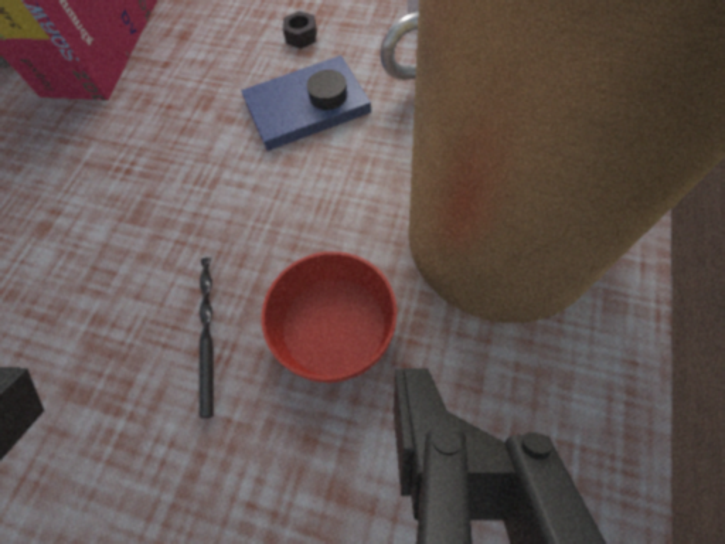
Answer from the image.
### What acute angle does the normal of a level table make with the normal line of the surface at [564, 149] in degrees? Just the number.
89

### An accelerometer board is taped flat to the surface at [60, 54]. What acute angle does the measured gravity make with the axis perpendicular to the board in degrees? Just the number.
90

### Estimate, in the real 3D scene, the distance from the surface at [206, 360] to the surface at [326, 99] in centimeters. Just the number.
19.2

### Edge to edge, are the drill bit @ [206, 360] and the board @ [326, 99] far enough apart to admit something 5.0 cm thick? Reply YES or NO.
YES

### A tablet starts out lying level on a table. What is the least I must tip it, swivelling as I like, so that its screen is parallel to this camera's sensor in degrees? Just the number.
26

